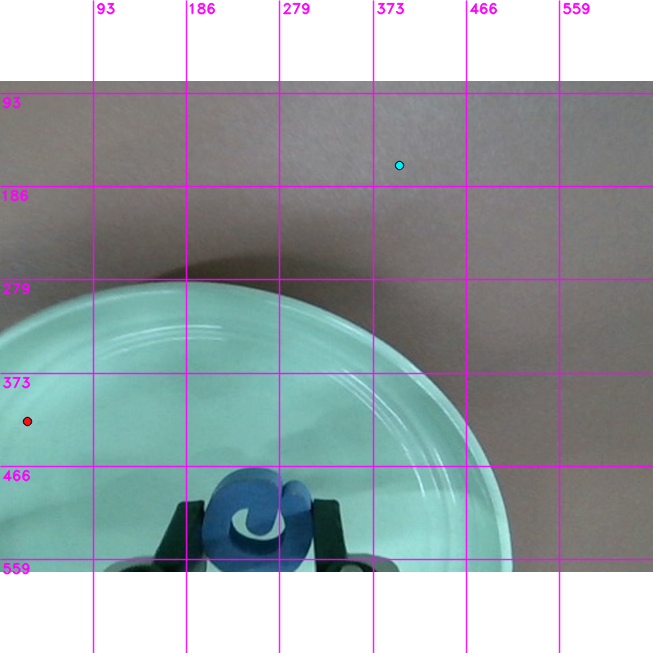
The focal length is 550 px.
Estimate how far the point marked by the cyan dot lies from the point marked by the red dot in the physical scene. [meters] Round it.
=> Approx. 0.15 meters
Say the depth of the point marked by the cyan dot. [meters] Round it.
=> Approx. 0.17 meters
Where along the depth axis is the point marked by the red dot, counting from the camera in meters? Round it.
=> Approx. 0.17 meters
